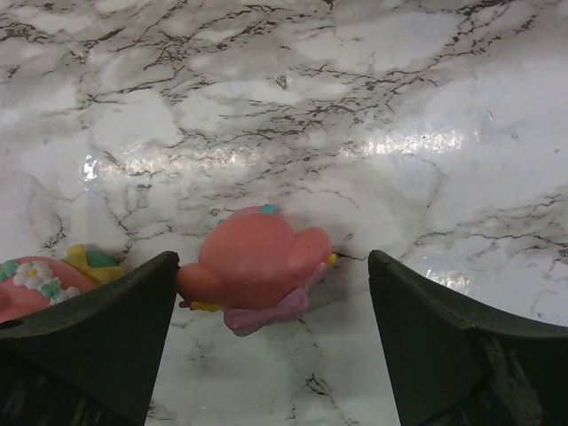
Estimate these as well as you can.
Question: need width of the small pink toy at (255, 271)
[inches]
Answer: 1.7 in

